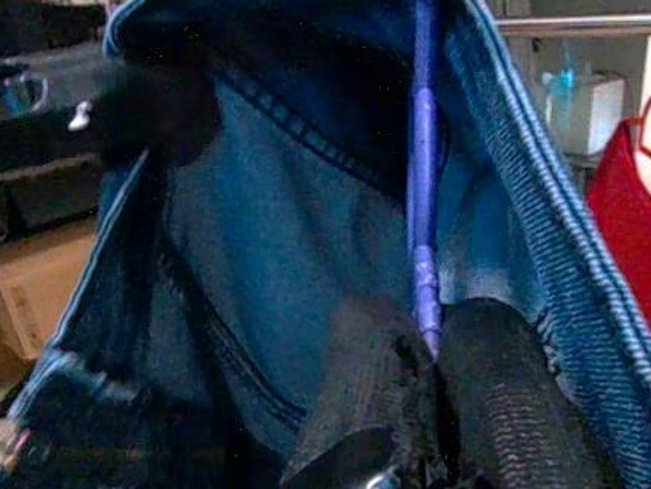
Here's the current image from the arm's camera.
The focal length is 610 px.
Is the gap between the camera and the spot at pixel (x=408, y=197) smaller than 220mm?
Yep.

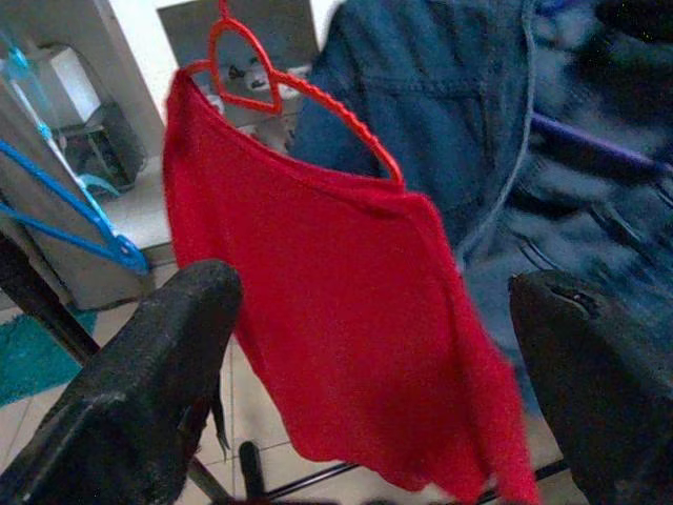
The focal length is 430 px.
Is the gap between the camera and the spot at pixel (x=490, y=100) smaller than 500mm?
Yep.

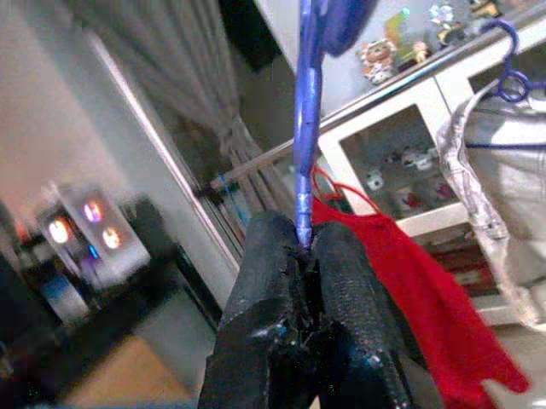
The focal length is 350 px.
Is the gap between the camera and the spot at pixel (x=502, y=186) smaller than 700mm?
Yep.

